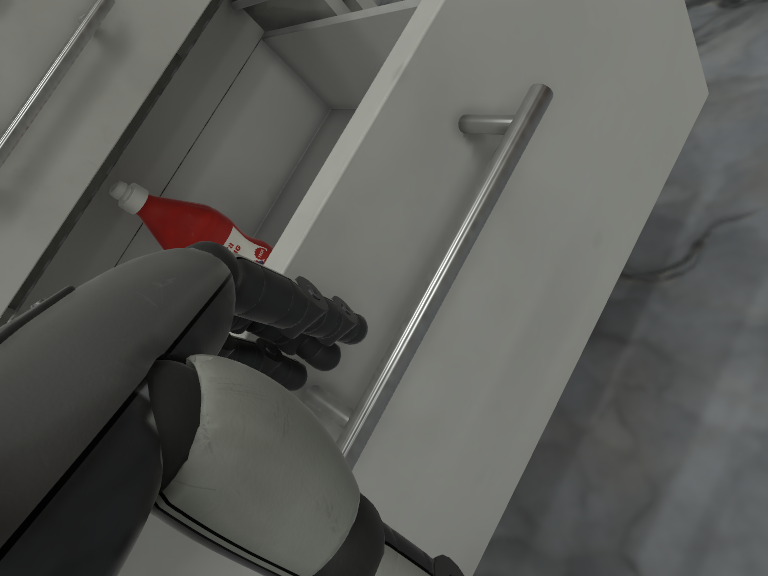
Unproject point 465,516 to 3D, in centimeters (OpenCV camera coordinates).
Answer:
(5.9, 16.4, 37.7)

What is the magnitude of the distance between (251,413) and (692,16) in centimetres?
85.7

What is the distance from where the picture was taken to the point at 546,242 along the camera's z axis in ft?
1.172

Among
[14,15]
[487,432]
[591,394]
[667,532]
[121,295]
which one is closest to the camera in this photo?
[121,295]

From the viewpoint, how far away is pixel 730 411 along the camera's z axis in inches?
18.98

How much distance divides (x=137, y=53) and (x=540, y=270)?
1.337 feet

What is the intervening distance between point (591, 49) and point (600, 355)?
348mm

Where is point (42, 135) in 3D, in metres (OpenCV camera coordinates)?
(-0.292, -0.131, 0.450)

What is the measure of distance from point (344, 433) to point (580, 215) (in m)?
0.247

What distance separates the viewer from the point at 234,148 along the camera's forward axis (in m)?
0.731

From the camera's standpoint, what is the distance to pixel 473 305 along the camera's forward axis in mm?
322

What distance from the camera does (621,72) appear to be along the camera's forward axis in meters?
0.365

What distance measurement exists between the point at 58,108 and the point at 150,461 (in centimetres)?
49.4

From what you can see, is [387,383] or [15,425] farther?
[387,383]

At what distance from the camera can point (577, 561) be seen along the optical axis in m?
0.503

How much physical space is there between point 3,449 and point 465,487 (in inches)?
13.87

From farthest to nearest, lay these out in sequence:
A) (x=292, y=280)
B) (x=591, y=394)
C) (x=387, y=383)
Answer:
1. (x=591, y=394)
2. (x=387, y=383)
3. (x=292, y=280)

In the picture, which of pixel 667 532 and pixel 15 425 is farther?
pixel 667 532

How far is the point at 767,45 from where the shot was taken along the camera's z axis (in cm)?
62.2

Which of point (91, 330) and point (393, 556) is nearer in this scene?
point (91, 330)

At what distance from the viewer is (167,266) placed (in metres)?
0.094

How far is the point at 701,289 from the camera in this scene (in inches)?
21.45

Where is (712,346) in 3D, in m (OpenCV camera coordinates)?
(0.322, 0.057, 0.515)
